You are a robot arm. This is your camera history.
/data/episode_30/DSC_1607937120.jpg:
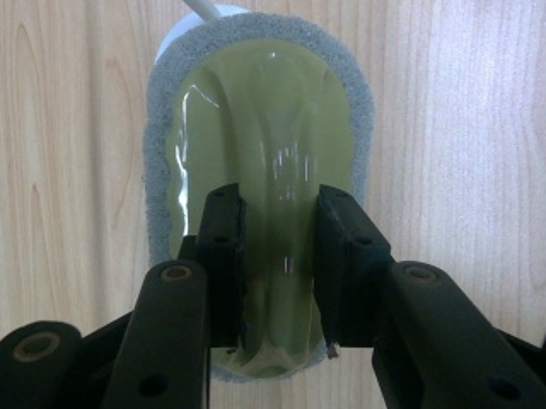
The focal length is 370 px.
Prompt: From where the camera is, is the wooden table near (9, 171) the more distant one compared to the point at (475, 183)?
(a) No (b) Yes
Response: b

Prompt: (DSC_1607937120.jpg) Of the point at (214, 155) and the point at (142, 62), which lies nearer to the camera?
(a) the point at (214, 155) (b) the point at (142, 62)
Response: a

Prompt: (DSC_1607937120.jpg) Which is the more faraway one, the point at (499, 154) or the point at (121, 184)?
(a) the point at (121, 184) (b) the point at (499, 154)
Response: a

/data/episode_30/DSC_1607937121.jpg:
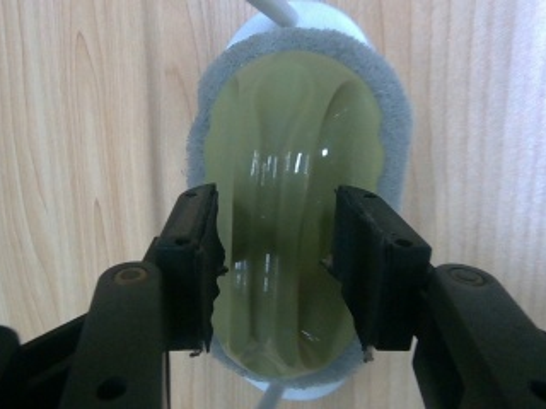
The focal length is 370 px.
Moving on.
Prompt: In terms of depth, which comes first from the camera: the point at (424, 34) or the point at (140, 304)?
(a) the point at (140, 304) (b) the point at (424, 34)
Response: a

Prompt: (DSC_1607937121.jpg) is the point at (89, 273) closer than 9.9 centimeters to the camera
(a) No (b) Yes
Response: a

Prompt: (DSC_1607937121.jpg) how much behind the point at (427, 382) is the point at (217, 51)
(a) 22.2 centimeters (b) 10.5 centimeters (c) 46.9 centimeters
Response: b

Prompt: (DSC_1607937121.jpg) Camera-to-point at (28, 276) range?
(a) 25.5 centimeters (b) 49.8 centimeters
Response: a

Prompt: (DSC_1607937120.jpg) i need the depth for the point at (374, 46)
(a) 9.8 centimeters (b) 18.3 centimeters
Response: b

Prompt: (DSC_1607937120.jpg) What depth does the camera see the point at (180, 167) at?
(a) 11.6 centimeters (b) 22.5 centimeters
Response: a

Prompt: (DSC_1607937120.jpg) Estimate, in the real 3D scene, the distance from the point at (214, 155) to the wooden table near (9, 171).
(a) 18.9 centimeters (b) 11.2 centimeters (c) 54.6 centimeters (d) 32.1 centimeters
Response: a

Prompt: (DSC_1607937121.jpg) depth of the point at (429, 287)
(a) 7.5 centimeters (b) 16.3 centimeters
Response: a

